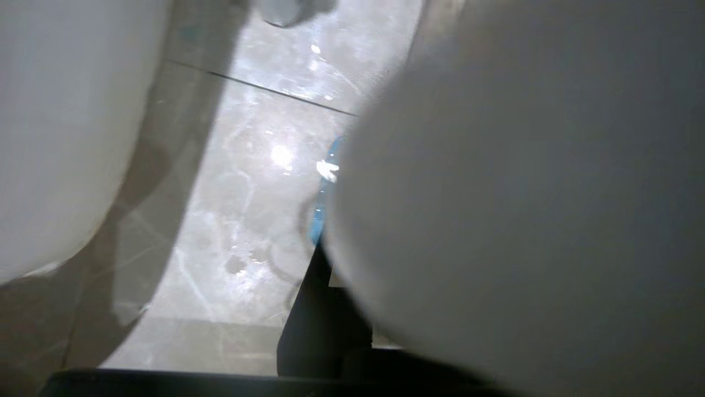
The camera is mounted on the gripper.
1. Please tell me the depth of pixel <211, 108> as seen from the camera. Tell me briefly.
The camera sees pixel <211, 108> at a depth of 42.0 cm.
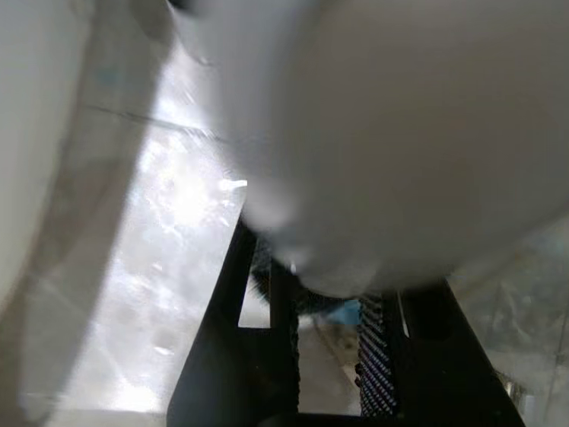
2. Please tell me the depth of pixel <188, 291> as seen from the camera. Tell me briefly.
The camera sees pixel <188, 291> at a depth of 51.2 cm.
